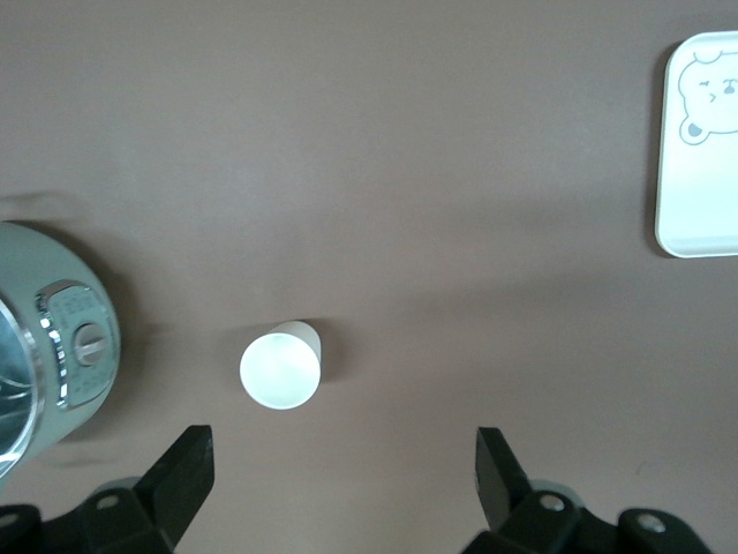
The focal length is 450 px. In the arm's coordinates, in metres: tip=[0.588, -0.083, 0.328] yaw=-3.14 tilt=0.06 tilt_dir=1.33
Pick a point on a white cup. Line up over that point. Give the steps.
White cup: pixel (280, 364)
Where the gripper would land: (368, 293)
Offset right in the picture ≈ -0.083 m
Offset up in the picture ≈ -0.055 m
Picture right, in the arm's axes = (cos(yaw), sin(yaw)) = (cos(-3.14), sin(-3.14)) = (-1.000, -0.002)
Picture up, in the arm's axes = (-sin(yaw), cos(yaw)) = (0.002, -1.000)
Move = offset right · picture right + offset up · picture up = -0.083 · (-1.000, -0.002) + (-0.055) · (0.002, -1.000) = (0.083, 0.055) m
New position = tip + move = (0.588, -0.083) + (0.083, 0.055) = (0.671, -0.028) m
Length of the move = √(0.083² + 0.055²) = 0.100 m
Lined up to begin with (within 0.02 m)? 0.100 ≥ 0.02, so no
